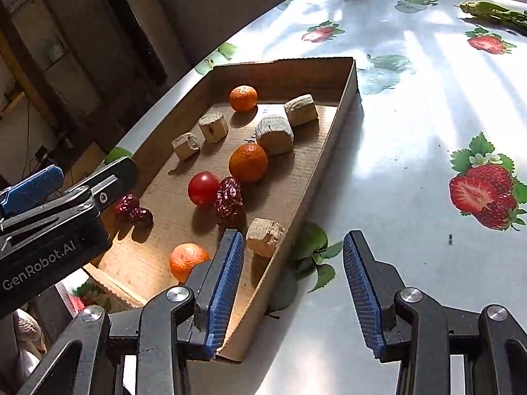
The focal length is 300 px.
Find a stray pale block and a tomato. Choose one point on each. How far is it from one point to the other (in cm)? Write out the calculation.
Stray pale block: pixel (272, 132), depth ≈ 26.1 cm
Tomato: pixel (202, 189), depth ≈ 24.5 cm
Offset across the image ≈ 7.7 cm
Depth offset = 26.1 - 24.5 = 1.6 cm
Distance = sqrt(offset across the image^2 + depth offset^2) = sqrt(7.7^2 + 1.6^2) = 7.9 cm
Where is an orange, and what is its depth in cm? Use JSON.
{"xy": [186, 254], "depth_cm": 19.8}
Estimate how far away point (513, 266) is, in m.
0.148
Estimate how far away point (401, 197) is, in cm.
21.6
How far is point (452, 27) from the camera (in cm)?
37.5
